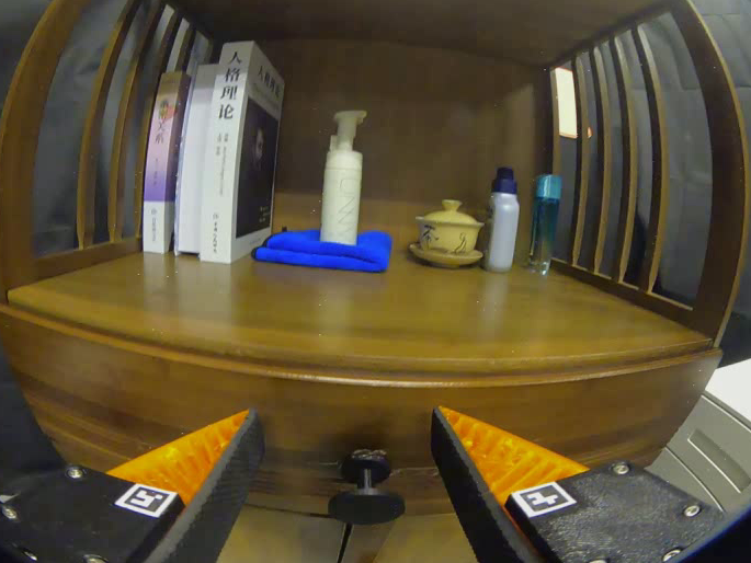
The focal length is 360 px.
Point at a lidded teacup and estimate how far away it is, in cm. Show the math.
Location: (448, 233)
Endpoints: (418, 232), (480, 234)
Apparent size = √((480 - 418)² + (234 - 232)²) = 62 px
Physical size ≈ 7.2 cm
Depth = focal length · physical size / apparent size = 360 · 7.2 / 62 = 41.8 cm
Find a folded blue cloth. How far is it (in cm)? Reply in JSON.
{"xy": [326, 250], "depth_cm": 36.2}
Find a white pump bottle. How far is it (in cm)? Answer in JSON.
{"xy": [343, 179], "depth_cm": 39.4}
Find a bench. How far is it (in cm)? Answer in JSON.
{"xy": [337, 316], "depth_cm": 22.6}
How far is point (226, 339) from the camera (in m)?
0.176
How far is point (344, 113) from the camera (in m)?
0.380
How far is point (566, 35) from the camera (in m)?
0.303
